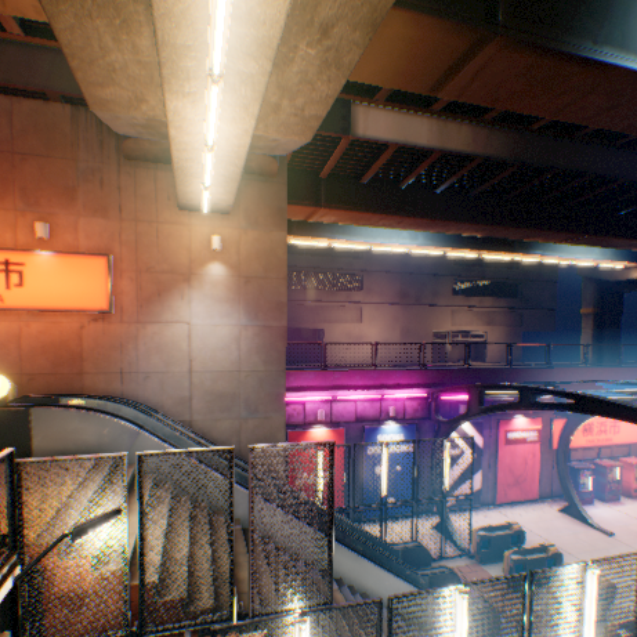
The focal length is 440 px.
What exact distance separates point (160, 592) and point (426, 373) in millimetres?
16659

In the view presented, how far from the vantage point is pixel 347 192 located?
19147 millimetres

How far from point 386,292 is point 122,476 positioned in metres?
38.7

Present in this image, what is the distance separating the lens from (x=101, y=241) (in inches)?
526

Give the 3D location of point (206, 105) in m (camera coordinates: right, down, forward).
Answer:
(-1.78, -3.36, 7.60)

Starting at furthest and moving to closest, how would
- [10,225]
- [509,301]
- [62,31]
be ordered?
[509,301] → [10,225] → [62,31]

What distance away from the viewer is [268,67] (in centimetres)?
653

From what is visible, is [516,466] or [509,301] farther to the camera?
[509,301]

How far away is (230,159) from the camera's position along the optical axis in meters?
9.84

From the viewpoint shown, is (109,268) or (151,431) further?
(109,268)

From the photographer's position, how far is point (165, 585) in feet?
19.4

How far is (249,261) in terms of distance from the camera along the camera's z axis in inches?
569

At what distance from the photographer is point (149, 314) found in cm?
1360

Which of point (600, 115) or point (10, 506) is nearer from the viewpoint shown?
point (10, 506)

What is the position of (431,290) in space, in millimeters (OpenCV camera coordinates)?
(11310, -2522, 43979)

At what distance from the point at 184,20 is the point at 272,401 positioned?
10777 mm

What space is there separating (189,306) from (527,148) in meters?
13.9

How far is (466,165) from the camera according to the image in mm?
17912

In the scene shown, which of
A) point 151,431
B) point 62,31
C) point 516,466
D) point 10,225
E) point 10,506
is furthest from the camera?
point 516,466

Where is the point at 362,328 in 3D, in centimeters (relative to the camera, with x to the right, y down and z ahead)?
(427, 112, 4191)

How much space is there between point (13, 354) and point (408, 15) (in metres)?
12.6

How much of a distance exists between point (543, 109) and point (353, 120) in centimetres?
679

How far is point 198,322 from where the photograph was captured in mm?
13949
